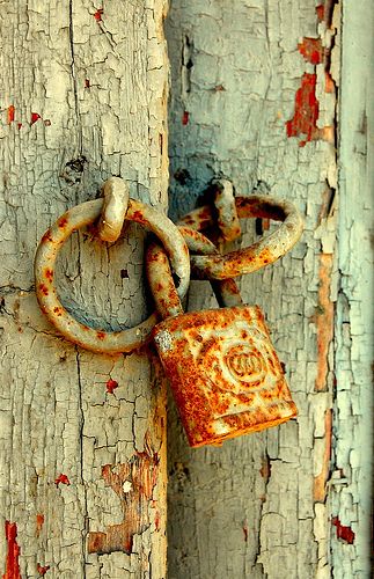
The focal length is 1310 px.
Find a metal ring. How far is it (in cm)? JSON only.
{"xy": [50, 288], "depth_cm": 46.8}
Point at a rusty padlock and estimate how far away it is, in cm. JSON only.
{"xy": [217, 365], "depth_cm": 47.4}
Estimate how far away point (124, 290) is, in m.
0.493
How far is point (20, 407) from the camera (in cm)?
48.1
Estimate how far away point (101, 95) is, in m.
0.495
